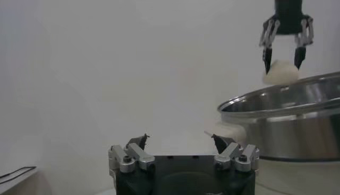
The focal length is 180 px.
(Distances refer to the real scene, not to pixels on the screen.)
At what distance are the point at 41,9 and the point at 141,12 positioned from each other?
36.7cm

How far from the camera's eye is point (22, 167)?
0.659m

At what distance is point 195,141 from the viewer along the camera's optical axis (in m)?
0.694

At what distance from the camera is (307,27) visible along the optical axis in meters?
0.353

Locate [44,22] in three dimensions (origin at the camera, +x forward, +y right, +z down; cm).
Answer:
(63.9, -46.6, -28.2)

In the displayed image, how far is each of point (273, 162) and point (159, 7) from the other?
2.100ft

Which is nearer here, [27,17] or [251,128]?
[251,128]

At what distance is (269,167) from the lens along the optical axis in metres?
0.250

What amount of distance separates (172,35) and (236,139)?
0.512m

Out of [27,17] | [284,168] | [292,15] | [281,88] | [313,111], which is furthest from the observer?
[27,17]

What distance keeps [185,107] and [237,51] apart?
0.987 feet

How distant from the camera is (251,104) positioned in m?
0.445

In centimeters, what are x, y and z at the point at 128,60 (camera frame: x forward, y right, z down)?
(66.7, -16.1, -14.4)

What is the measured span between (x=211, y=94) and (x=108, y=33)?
17.95 inches

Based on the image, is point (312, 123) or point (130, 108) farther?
point (130, 108)

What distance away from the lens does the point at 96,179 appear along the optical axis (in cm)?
67.8

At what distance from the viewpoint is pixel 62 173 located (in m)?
0.669

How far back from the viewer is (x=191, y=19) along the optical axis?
676 mm

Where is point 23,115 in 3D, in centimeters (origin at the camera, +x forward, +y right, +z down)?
(64.8, -55.4, 6.6)

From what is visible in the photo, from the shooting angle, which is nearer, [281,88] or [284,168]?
[284,168]

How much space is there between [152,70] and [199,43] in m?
0.210

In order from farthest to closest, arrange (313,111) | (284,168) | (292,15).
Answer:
(292,15)
(284,168)
(313,111)

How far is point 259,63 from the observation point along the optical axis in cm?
69.0
